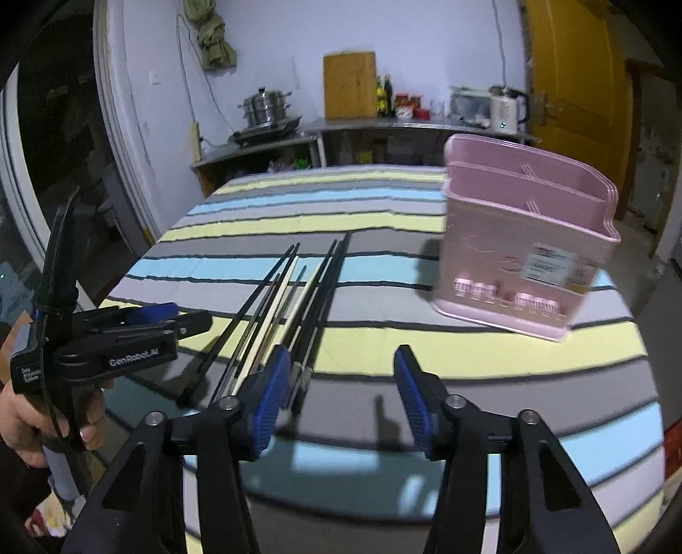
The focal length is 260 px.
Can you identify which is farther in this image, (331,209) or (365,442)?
(331,209)

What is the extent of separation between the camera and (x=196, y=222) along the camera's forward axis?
448mm

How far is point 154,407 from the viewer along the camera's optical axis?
174 mm

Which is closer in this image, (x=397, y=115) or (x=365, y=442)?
(x=365, y=442)

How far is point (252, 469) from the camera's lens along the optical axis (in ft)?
0.45

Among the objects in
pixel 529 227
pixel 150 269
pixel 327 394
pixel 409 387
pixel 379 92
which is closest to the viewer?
pixel 409 387

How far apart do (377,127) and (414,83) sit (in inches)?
22.03

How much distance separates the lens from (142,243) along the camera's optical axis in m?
1.57

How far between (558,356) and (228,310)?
0.32 m

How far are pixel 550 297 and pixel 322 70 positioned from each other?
1668 millimetres

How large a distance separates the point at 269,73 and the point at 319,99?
38.8cm

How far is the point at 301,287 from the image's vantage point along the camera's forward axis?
0.27m

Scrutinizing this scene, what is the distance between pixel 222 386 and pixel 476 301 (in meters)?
0.22

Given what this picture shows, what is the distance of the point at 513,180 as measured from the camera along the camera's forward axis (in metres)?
0.16

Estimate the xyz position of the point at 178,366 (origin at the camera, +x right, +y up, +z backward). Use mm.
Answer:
(-152, -76, -207)

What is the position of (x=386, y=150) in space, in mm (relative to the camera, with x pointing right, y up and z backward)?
(277, 783, -1357)

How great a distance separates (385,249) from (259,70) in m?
1.68

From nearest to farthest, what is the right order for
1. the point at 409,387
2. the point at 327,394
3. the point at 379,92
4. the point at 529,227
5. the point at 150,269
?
1. the point at 409,387
2. the point at 529,227
3. the point at 327,394
4. the point at 150,269
5. the point at 379,92

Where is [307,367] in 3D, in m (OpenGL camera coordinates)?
(-0.024, -0.063, -0.193)

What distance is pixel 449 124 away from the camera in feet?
3.28

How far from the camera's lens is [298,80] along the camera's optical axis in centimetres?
122.9

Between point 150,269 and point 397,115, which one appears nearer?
point 150,269

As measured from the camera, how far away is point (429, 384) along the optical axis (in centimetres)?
8.6
